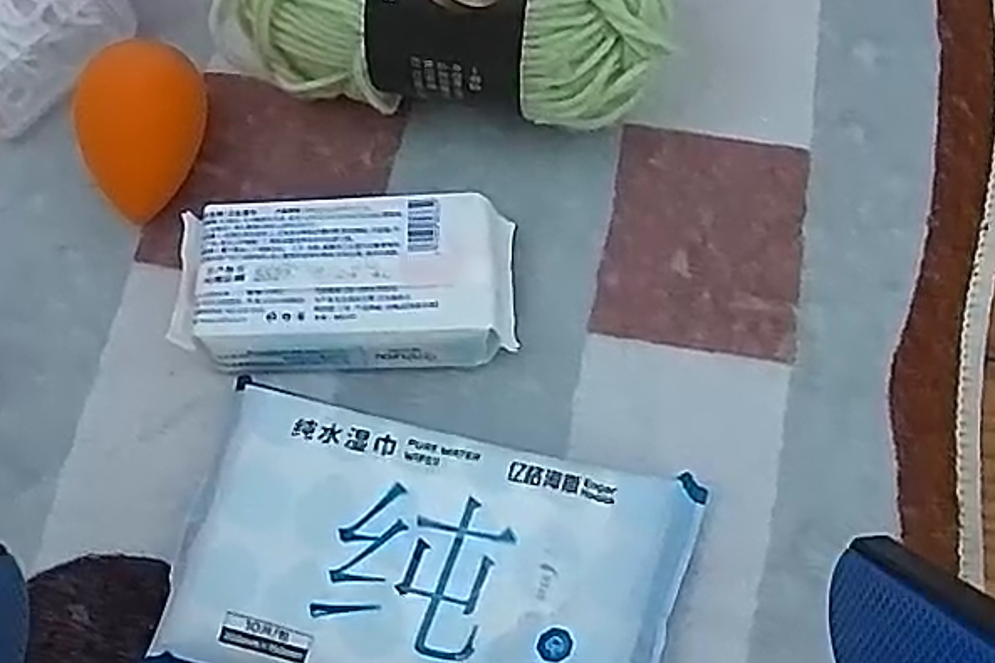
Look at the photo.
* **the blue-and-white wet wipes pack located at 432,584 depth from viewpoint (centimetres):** 28
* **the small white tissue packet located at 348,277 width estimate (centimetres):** 5
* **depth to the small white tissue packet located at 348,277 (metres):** 0.33
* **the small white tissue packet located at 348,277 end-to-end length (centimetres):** 9
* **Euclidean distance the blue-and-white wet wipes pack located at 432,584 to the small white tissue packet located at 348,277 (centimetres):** 9
